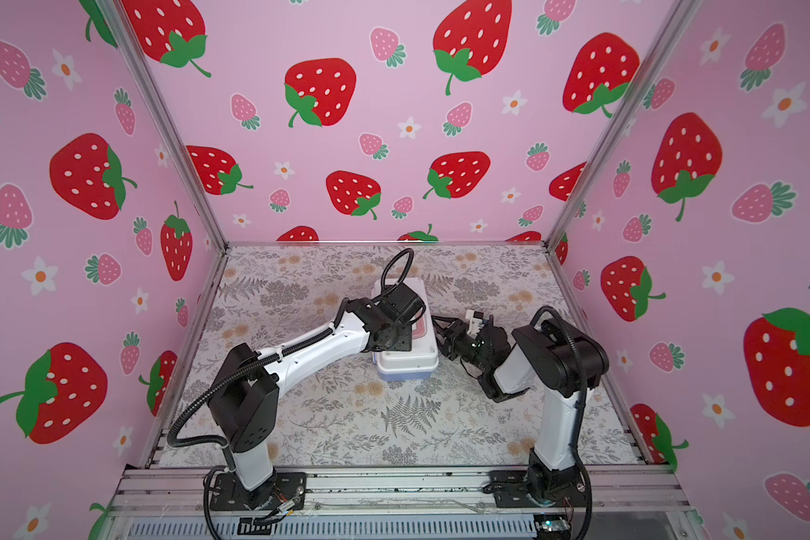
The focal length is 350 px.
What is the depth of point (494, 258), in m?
1.208
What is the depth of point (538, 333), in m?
0.603
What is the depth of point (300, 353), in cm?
50.1
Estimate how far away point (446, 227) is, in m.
1.231
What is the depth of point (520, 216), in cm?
119.8
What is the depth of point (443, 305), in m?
1.080
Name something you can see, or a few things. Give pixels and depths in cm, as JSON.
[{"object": "aluminium base rail frame", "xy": [450, 486], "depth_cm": 77.2}]
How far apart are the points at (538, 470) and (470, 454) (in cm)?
16.9
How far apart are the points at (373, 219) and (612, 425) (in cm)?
88.3
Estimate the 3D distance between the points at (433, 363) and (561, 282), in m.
0.634
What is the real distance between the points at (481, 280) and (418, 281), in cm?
28.3
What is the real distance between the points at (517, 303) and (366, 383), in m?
0.538
